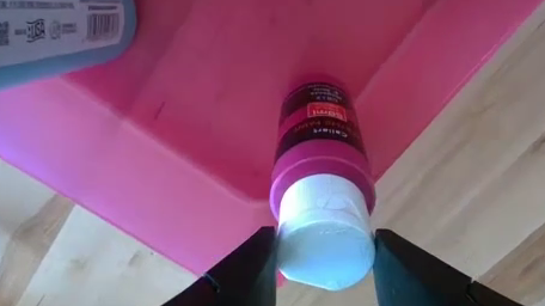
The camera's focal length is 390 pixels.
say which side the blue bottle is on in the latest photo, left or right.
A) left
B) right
A)
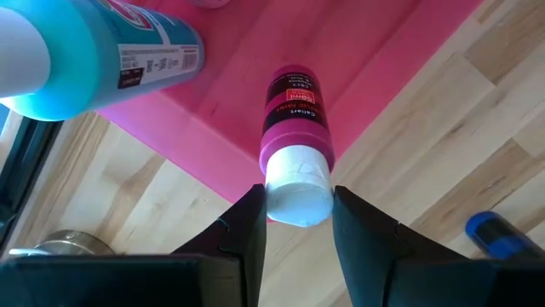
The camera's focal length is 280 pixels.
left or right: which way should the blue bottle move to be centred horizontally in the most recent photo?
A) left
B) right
B)
